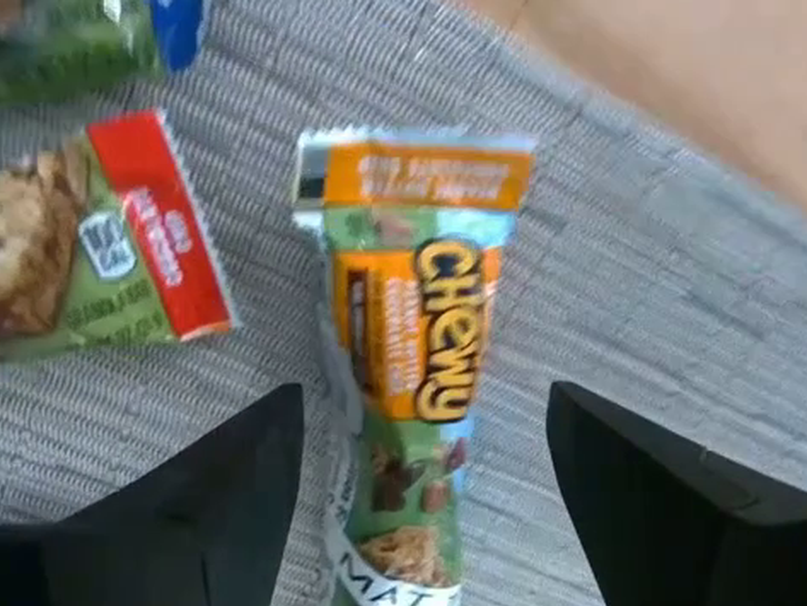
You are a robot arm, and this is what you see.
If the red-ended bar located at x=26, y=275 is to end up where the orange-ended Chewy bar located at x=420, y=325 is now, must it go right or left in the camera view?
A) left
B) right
B) right
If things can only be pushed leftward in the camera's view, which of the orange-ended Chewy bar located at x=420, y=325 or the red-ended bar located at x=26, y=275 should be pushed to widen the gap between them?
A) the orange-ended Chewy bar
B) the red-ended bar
B) the red-ended bar
